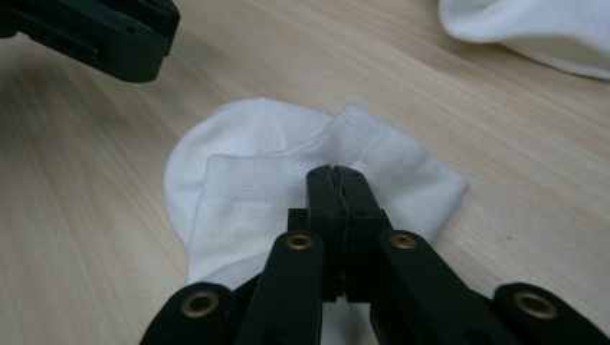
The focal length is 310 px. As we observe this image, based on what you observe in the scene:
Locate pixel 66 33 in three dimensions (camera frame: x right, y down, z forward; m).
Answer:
(-0.079, -0.046, 0.103)

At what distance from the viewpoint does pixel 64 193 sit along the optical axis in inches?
5.39

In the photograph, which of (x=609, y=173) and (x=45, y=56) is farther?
(x=45, y=56)

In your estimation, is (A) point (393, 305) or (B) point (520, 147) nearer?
(A) point (393, 305)

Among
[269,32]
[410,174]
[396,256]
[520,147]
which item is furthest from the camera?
[269,32]

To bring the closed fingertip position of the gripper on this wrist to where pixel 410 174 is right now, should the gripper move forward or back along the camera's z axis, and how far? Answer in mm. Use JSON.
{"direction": "back", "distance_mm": 23}

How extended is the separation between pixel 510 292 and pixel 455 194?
4.2 centimetres

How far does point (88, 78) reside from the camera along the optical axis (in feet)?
0.555

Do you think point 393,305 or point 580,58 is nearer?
point 393,305

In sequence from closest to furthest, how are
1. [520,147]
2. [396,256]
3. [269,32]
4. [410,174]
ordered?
[396,256] → [410,174] → [520,147] → [269,32]

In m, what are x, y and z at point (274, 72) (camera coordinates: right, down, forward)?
(-0.015, -0.049, 0.152)

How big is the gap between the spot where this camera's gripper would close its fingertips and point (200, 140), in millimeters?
61

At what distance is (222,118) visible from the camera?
0.136 metres

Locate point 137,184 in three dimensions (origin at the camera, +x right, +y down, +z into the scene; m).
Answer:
(-0.072, 0.005, 0.134)

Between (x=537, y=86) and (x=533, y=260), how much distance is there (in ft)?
0.242

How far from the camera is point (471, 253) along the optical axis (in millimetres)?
103

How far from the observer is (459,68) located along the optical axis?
13.8cm

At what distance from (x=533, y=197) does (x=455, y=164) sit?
0.090ft

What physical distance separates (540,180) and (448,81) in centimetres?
5.4

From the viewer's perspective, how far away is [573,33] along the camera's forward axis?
11.6cm

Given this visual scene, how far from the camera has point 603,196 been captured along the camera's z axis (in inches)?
4.18

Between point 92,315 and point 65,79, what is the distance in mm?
132

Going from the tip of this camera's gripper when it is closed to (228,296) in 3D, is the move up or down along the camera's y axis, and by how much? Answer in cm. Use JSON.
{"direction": "down", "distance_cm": 1.6}

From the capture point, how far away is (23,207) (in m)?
0.137

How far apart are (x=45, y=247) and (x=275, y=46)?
13.6cm

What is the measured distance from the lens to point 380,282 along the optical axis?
6.8 centimetres

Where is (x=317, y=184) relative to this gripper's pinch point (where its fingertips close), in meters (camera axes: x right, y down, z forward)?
(-0.005, -0.003, -0.026)
